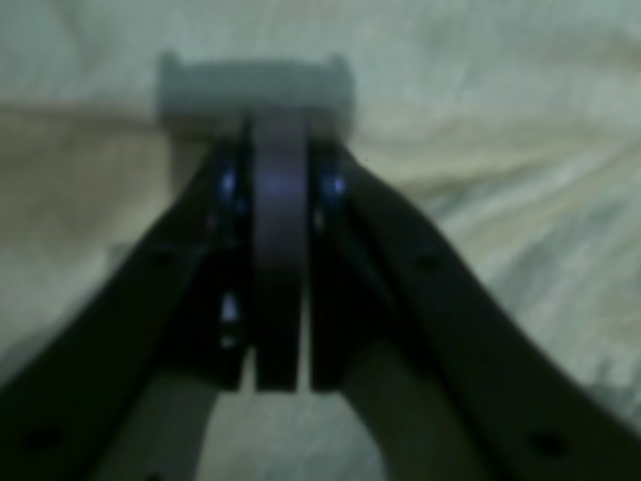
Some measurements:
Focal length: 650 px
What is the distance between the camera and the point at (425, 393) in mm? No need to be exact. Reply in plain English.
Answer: 70mm or so.
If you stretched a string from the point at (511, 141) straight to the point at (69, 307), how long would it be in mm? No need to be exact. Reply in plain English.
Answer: About 102mm apart.
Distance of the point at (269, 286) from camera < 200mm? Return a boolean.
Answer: True
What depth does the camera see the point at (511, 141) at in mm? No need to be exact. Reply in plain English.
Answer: It's 132mm away.
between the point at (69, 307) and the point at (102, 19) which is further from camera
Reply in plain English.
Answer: My answer is the point at (69, 307).
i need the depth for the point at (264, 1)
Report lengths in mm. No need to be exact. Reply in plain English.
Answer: I'd estimate 120mm.
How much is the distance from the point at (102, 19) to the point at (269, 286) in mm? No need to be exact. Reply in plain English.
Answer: Looks like 66mm.
